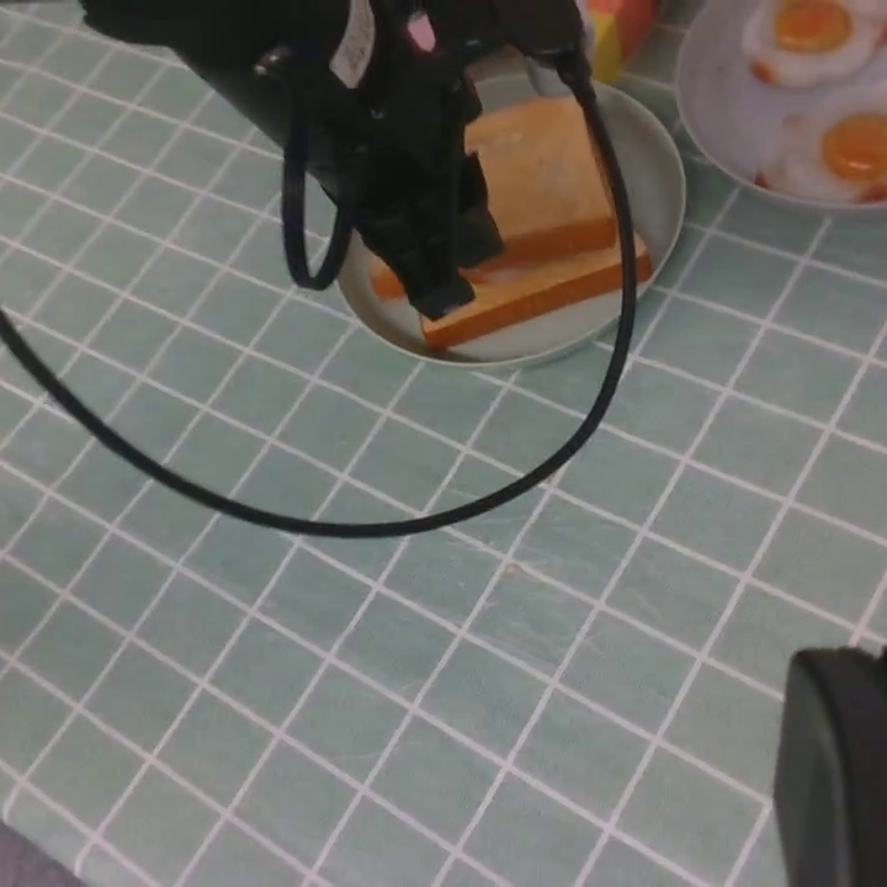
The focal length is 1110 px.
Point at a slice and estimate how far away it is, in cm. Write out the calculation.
Pixel: (521, 291)
Endpoints: (421, 326), (620, 256)
Size in pixels = √((620 − 421)² + (326 − 256)²) = 211 px
Real size ≈ 10.2 cm
Depth = focal length × real size ÷ size in pixels = 1110 × 10.2 ÷ 211 = 53.7 cm
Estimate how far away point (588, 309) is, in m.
0.56
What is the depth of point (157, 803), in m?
0.50
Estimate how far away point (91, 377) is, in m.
0.64
